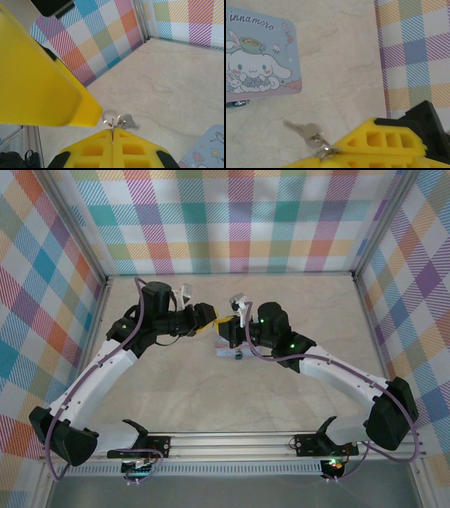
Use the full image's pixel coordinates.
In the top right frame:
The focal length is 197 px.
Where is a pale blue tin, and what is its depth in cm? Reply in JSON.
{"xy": [252, 52], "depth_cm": 28.5}
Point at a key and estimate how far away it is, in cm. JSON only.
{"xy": [305, 130], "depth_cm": 44.1}
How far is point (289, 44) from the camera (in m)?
0.338
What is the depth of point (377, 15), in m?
0.829
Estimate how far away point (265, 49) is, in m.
0.302
